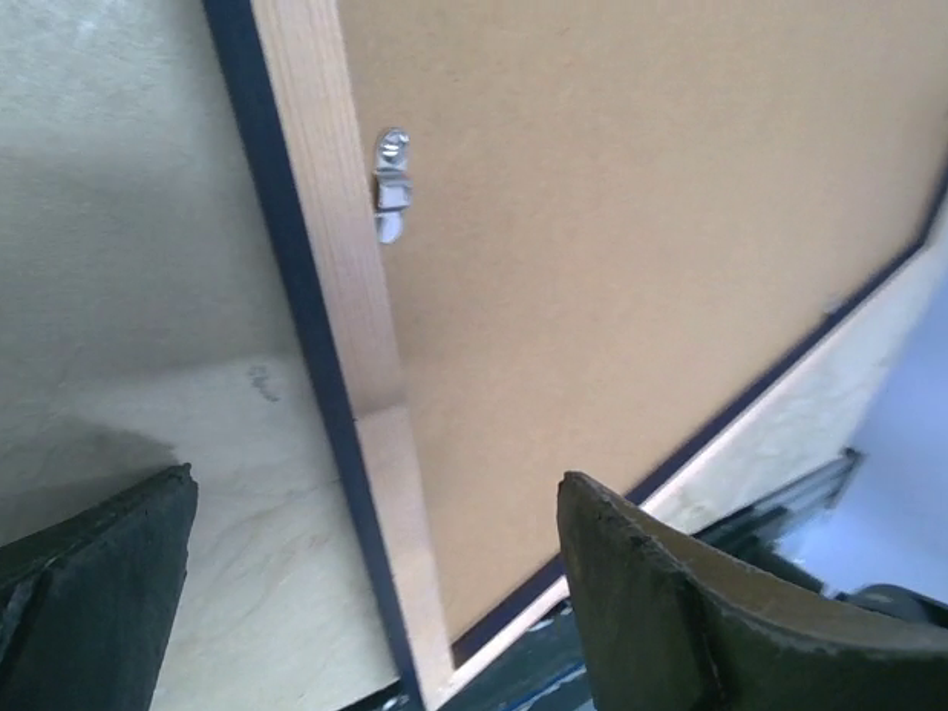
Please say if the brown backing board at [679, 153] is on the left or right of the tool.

The brown backing board at [679, 153] is positioned to the gripper's right.

